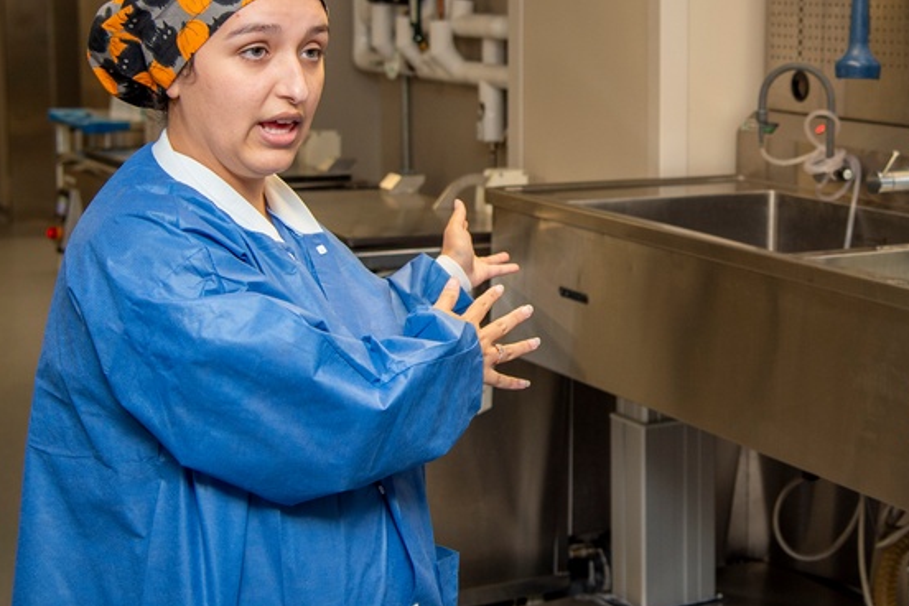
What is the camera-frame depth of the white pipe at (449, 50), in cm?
474.2
